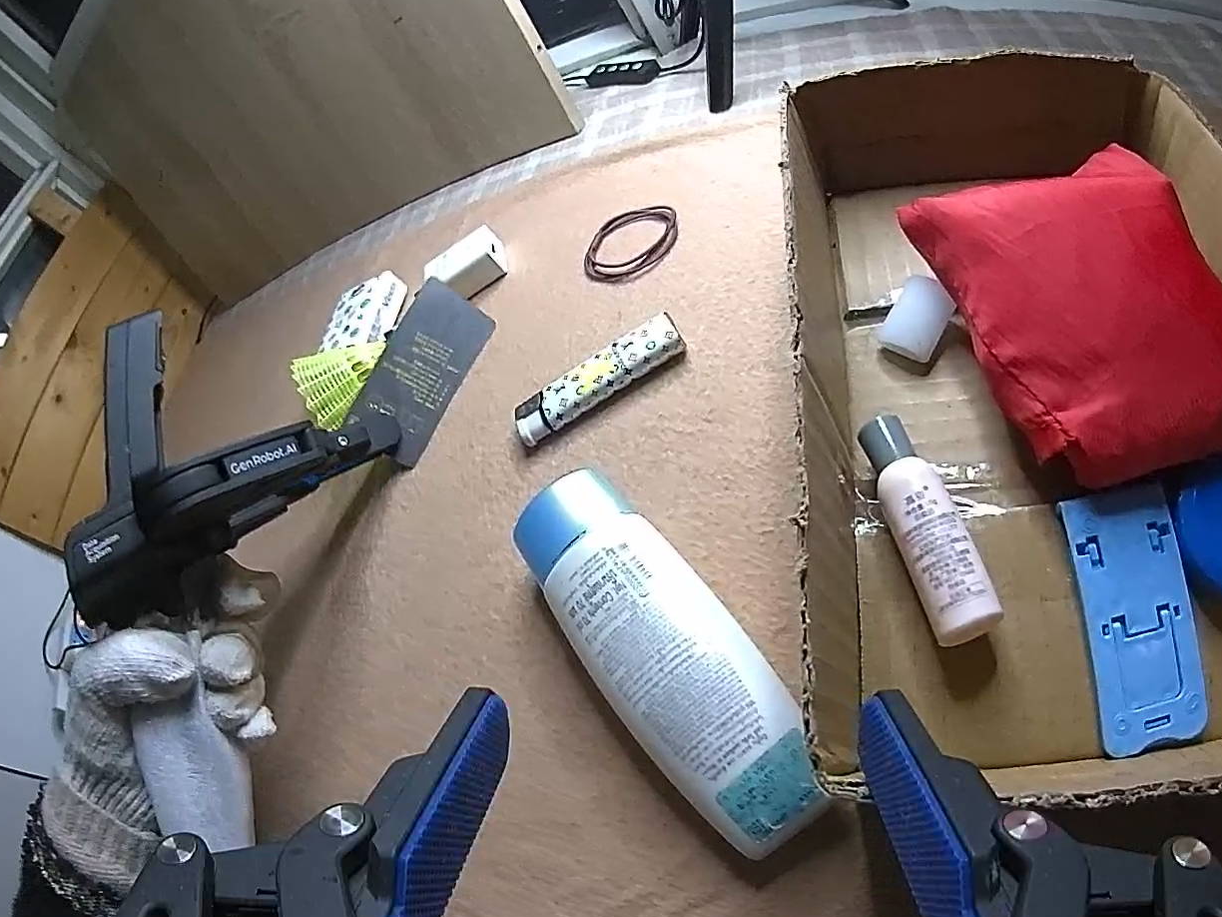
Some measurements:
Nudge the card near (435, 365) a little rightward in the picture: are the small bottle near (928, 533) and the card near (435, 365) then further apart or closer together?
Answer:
Closer together
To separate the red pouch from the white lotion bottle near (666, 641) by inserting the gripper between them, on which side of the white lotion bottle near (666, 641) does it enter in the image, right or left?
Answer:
Right
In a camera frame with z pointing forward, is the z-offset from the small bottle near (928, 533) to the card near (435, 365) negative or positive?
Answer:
Positive
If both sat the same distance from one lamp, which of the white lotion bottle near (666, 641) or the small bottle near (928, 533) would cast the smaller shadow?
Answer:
The small bottle
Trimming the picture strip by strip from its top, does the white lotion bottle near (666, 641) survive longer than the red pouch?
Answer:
Yes
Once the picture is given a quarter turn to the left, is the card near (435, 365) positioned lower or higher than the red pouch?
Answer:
Lower
